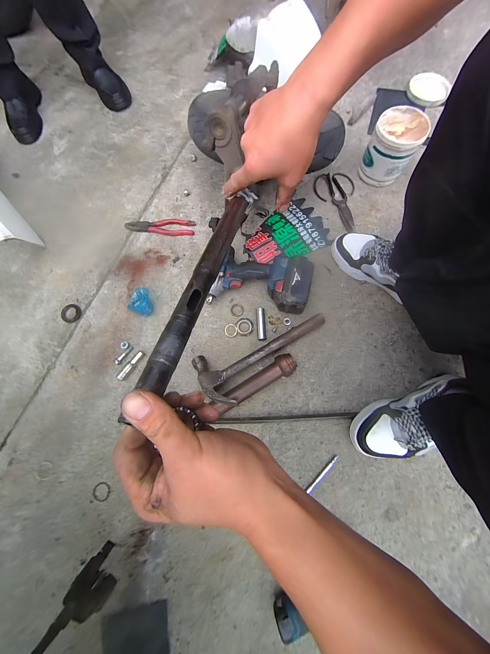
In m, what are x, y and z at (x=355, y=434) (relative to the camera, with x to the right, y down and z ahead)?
(0.218, 0.211, 0.453)

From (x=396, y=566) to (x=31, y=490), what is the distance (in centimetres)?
68.4

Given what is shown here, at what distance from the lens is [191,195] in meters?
0.668

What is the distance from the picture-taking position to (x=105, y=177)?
699 millimetres

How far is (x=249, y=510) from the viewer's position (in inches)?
6.12

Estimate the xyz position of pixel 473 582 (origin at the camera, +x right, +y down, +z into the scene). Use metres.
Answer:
(0.404, 0.451, 0.407)

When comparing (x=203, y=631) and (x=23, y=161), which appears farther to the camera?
(x=23, y=161)

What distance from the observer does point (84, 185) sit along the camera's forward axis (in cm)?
69.3

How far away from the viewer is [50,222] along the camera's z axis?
0.673m

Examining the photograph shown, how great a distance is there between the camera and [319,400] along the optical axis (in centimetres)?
51.4

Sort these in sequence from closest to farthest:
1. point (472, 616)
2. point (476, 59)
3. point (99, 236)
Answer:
point (476, 59)
point (472, 616)
point (99, 236)

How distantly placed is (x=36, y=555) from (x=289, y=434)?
1.901ft

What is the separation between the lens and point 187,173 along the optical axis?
27.08 inches

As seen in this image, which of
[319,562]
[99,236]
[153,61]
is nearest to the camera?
[319,562]

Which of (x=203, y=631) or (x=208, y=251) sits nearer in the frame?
(x=208, y=251)

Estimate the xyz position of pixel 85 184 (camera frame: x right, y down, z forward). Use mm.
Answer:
(-481, -428, 693)

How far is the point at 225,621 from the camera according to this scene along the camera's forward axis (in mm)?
424

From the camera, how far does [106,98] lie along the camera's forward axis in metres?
0.736

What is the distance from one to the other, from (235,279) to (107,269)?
0.362 meters

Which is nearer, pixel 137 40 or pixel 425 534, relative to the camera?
pixel 425 534

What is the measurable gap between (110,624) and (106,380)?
454mm

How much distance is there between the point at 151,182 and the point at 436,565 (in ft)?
3.632

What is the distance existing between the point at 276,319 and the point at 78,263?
0.561 meters
